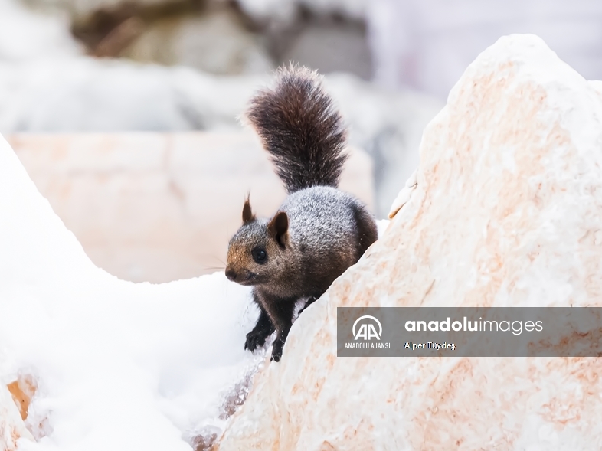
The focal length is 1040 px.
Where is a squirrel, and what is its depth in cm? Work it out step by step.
Pixel: (305, 212)
Opposite edges: (279, 360), (309, 70)
Apparent span = sqrt((309 - 279)^2 + (360 - 70)^2) = 292 px
True span: about 24.0 cm
Distance = focal length * true span / apparent span = 1040 * 24.0 / 292 = 85.5 cm
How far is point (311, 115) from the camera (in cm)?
92.5
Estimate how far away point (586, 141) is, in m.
0.657
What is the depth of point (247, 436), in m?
0.776
